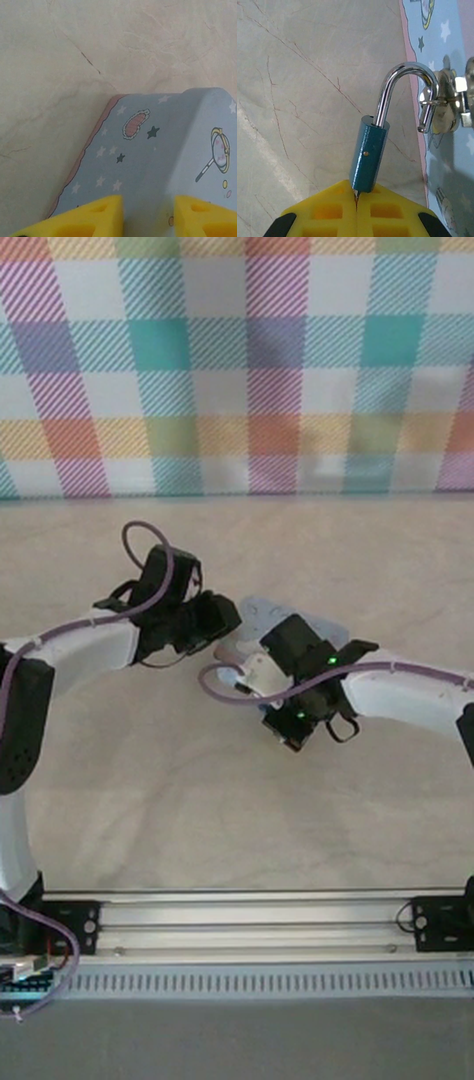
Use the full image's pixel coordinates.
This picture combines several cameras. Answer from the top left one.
What side-to-side motion aligns the claw with the pastel-blue printed tin box at <202, 151> (centimeters)? Reply in plain English.
2.2 cm to the right.
Along the gripper's forward direction, how far do the fingertips have left to the pastel-blue printed tin box at <202, 151> (centimeters)? Reply in plain English.
Something like 1.8 cm.
What is the vertical displacement of the pastel-blue printed tin box at <202, 151> from the gripper axis in the gripper's own frame (centimeters)? Reply in plain English.
Go 1.3 cm up.
